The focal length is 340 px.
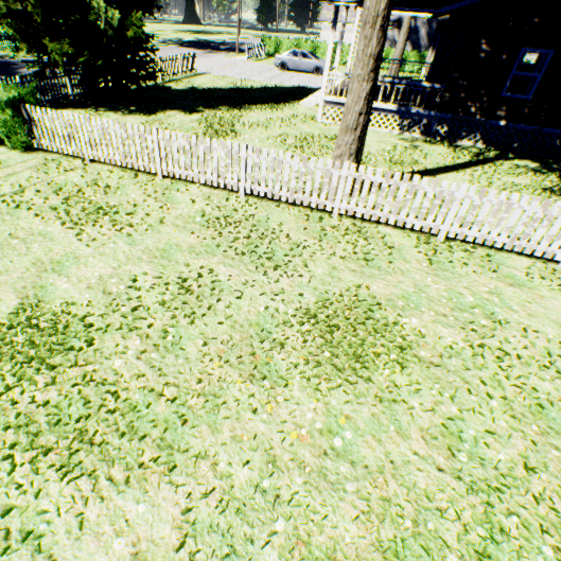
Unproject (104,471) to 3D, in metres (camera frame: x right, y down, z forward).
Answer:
(-1.89, 2.04, 3.53)

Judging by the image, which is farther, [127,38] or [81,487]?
[127,38]

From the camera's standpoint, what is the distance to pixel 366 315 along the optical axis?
233 inches

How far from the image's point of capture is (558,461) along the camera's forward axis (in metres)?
4.30

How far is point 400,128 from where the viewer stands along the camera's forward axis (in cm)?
1644

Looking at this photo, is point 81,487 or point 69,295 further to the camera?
point 69,295

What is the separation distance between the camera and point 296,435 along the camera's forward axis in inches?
162

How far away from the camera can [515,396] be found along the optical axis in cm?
492

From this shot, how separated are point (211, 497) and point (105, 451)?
4.26 feet

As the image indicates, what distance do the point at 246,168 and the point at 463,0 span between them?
1057 cm

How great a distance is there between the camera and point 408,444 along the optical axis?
4216mm

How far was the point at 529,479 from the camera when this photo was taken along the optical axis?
4.03 meters

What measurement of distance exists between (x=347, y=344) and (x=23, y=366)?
180 inches

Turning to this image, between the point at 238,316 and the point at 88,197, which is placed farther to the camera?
the point at 88,197

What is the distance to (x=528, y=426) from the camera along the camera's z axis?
4.62 m

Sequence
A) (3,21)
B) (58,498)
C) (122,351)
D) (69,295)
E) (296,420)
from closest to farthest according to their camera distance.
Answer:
(58,498) < (296,420) < (122,351) < (69,295) < (3,21)

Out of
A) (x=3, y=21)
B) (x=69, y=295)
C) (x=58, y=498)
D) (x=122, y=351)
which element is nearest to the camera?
(x=58, y=498)

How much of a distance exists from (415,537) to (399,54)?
35281mm

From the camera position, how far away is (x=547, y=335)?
6.03 meters

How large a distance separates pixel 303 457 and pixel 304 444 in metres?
0.15

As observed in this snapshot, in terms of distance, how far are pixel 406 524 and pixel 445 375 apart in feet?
7.29

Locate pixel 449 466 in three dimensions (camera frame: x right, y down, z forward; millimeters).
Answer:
(1916, 2127, 4081)

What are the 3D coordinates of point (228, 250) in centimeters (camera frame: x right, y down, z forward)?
(-111, -62, 700)
